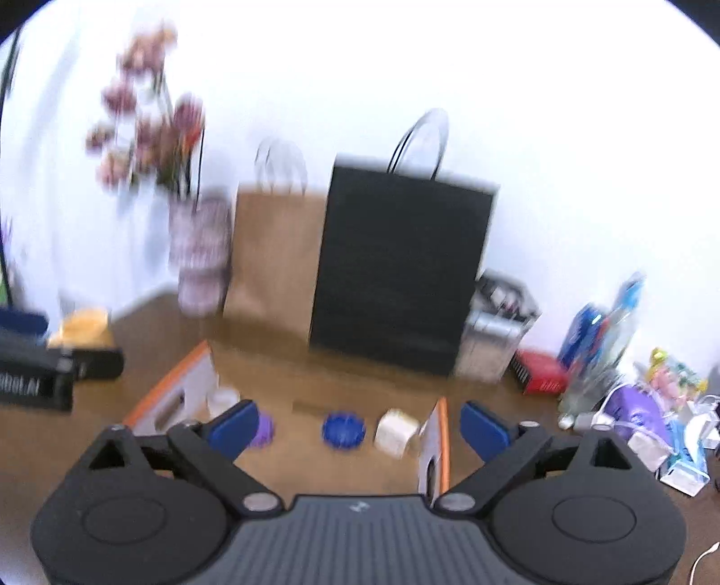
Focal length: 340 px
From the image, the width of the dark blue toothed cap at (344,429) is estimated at 56 mm.
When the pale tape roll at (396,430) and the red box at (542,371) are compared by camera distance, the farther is the red box.
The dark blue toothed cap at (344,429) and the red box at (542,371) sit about 393 mm from each other.
